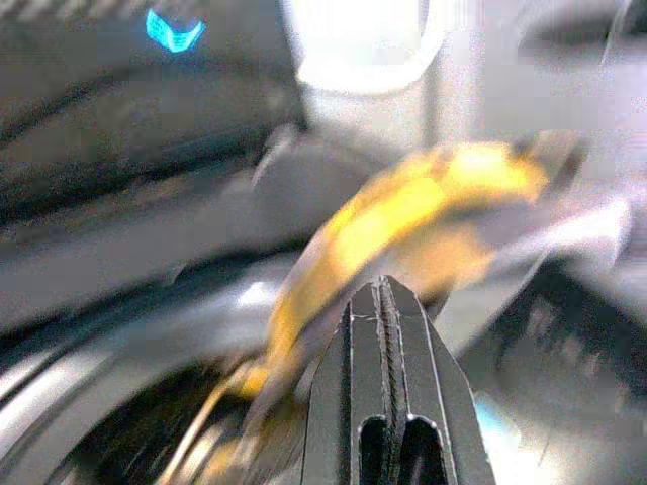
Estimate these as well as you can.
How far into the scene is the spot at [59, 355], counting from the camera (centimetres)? 37.3 cm
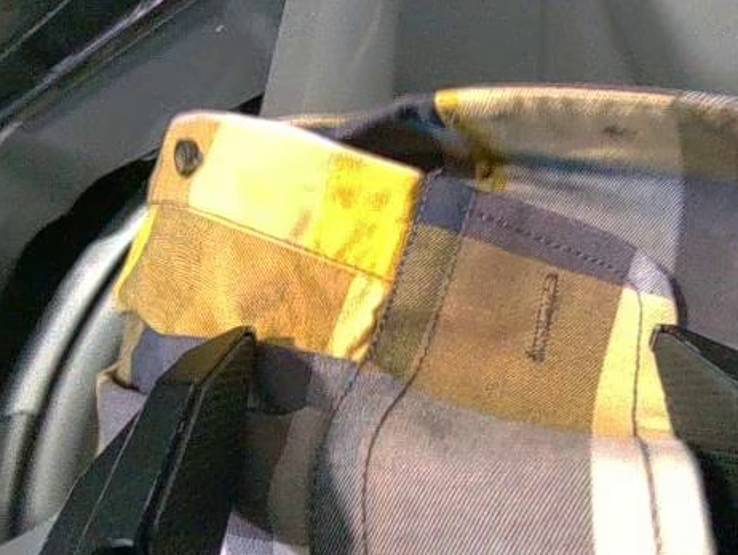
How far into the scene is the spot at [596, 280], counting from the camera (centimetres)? 11.8 cm
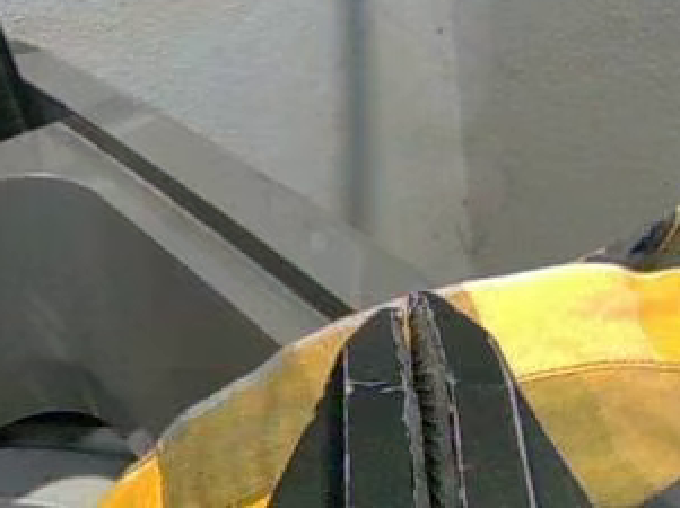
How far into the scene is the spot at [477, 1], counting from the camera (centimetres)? 62.2 cm
